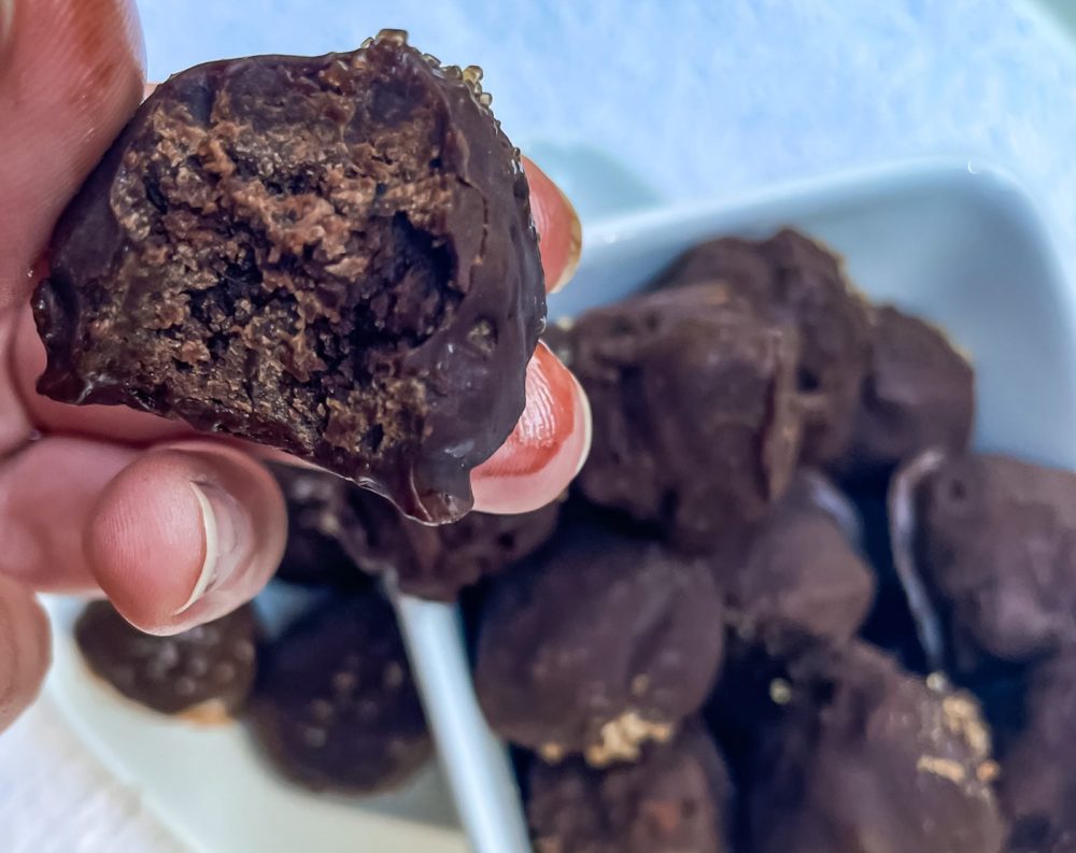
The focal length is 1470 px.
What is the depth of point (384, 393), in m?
0.107
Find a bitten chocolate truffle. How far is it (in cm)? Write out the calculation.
Position in the image: (310, 267)
Endpoints: (60, 224), (542, 310)
Size in the image = √((542 - 60)² + (310 - 224)²) = 490 px
Physical size ≈ 3.6 cm
Depth = focal length · physical size / size in the image = 1470 · 3.6 / 490 = 10.8 cm
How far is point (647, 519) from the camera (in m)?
0.157
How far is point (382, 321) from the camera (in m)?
0.106
